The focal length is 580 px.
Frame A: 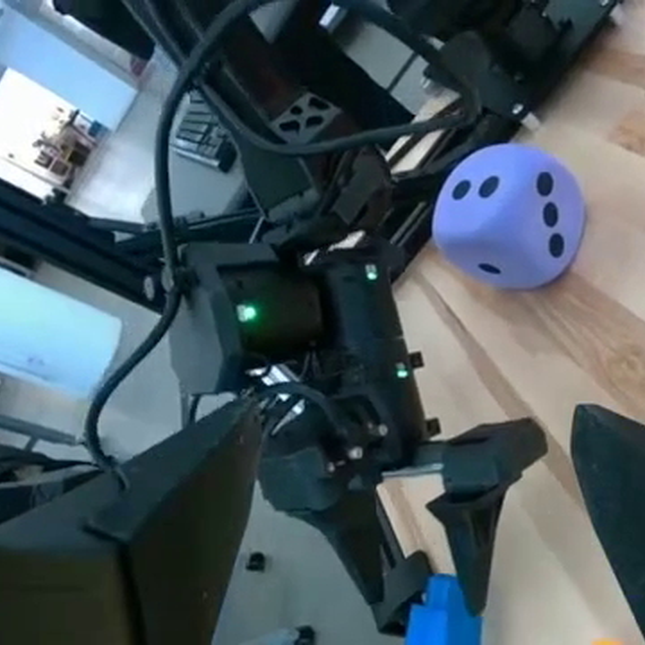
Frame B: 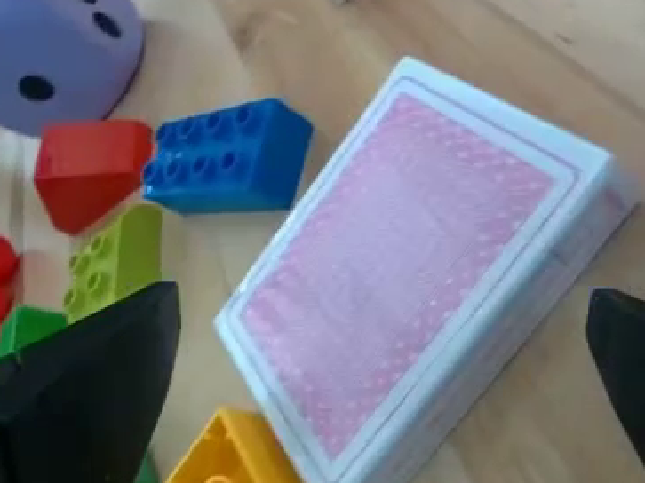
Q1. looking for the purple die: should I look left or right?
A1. left

